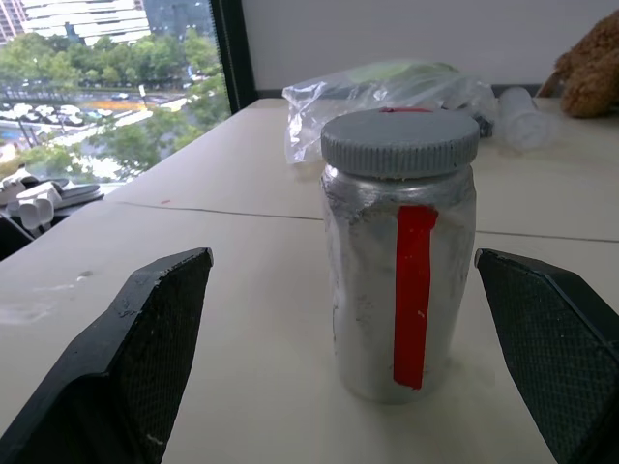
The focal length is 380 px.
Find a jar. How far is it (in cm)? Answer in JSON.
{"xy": [398, 281], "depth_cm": 11.4}
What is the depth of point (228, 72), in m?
0.680
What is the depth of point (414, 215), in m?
0.102
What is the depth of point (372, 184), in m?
0.104
